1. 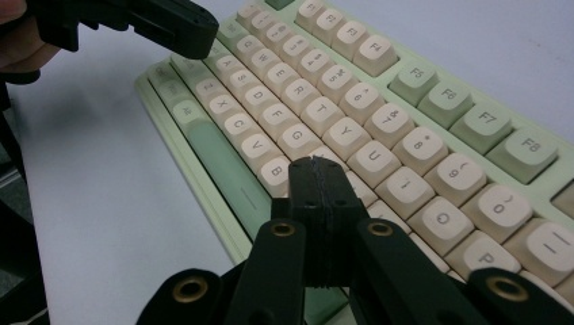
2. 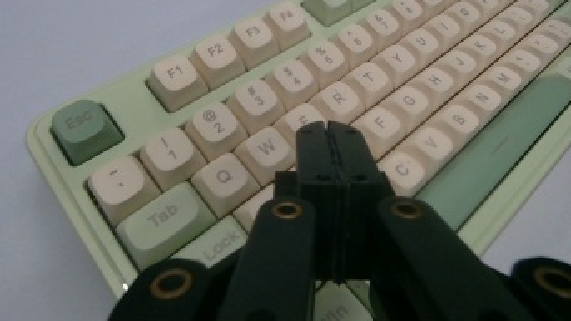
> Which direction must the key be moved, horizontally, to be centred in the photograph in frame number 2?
Right
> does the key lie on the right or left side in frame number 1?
Right
